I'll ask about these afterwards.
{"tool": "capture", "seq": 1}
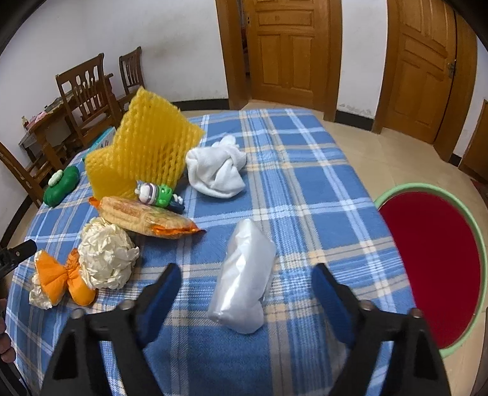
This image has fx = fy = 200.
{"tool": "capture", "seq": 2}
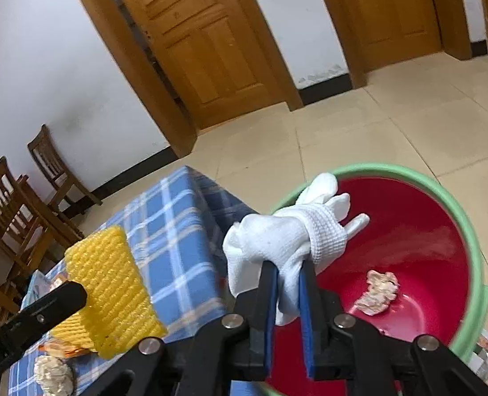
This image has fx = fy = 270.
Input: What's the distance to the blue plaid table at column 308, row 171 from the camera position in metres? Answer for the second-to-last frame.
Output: Its depth is about 0.206 m.
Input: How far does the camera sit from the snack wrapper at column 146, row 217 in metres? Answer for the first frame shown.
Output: It's roughly 0.128 m from the lens.
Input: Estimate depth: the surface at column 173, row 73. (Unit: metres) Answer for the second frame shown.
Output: That's 1.901 m.
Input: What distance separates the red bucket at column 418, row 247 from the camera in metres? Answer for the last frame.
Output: Maybe 0.285 m.
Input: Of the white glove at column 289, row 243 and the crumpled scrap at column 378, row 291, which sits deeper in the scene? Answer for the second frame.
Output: Looks like the crumpled scrap.
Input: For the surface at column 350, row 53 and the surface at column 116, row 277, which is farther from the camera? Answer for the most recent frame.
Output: The surface at column 350, row 53, I'd say.
